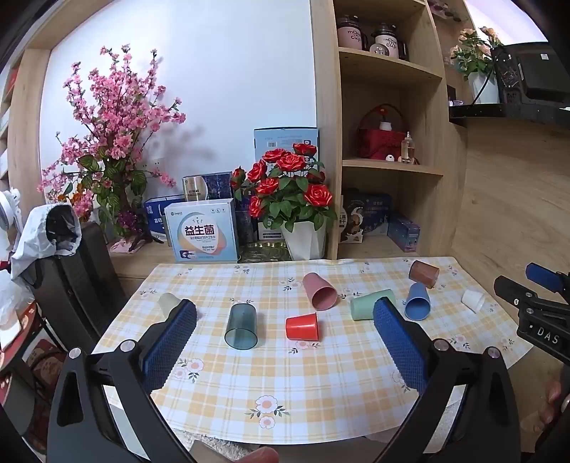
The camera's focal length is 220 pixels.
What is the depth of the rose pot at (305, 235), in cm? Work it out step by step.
True span ≈ 13.6 cm
Edge pixels: (285, 242), (325, 239)
Apparent span = √((325 - 285)² + (242 - 239)²) = 40 px
Depth = focal length × true span / apparent span = 220 × 13.6 / 40 = 74.8 cm
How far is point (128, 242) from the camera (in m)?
0.961
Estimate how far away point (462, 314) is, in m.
0.439
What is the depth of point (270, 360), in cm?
39.6
